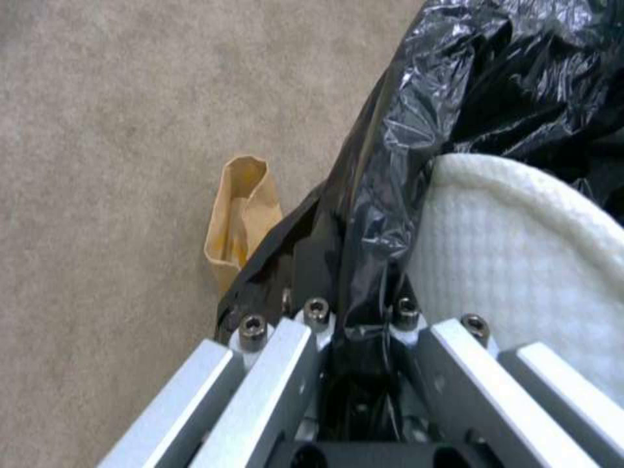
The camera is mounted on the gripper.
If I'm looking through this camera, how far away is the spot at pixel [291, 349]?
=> 0.08 m
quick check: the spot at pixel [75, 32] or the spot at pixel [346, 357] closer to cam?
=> the spot at pixel [346, 357]
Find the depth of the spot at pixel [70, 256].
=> 0.43 m
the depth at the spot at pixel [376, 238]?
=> 0.10 m
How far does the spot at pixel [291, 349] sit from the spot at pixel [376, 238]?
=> 0.04 m
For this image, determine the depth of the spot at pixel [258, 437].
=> 0.06 m
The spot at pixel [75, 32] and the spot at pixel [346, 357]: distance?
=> 0.74 m
